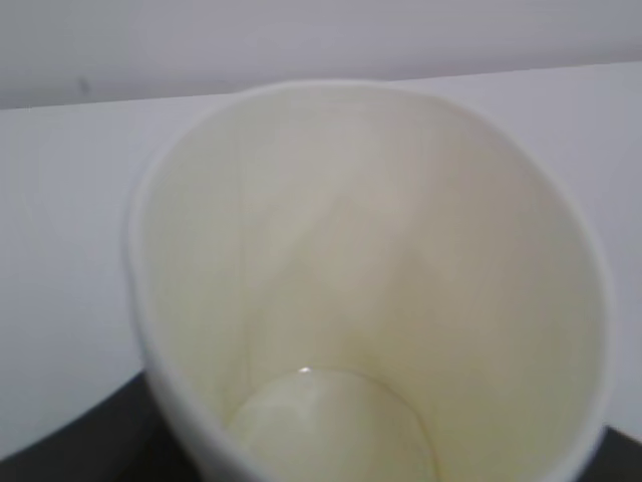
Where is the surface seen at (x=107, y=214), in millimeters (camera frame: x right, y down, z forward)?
(-90, -4, 208)

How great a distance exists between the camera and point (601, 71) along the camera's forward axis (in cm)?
35.5

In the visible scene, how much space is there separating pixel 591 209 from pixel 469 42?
16.7 centimetres

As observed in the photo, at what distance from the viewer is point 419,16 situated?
0.32 metres

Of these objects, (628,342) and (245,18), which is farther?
(245,18)

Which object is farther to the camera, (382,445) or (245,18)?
(245,18)

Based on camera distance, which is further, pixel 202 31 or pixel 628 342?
pixel 202 31

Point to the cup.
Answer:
[371, 280]

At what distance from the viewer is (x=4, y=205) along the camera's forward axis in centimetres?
20.9

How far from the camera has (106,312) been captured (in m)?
0.17

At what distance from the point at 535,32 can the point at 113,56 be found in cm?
28.1

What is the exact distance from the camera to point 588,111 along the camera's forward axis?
306mm

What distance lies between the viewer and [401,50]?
333 mm

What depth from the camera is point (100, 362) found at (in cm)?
15.6

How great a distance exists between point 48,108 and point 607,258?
0.29 m

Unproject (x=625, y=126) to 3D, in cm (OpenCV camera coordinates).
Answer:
(18.0, -5.8, 29.4)

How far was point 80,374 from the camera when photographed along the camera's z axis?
152mm
